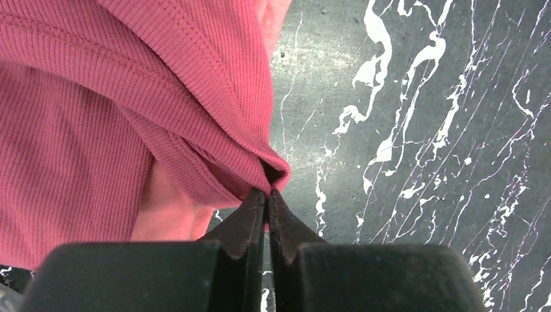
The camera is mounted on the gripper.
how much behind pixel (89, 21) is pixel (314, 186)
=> About 11.1 centimeters further away.
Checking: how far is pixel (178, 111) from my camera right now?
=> It's about 11.4 centimeters away.
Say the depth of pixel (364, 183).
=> It's roughly 22.0 centimeters from the lens.
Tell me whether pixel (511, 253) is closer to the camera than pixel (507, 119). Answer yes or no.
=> no
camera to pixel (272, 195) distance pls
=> 12.8 centimeters, roughly.
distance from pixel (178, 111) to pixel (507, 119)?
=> They're about 25.3 centimeters apart.
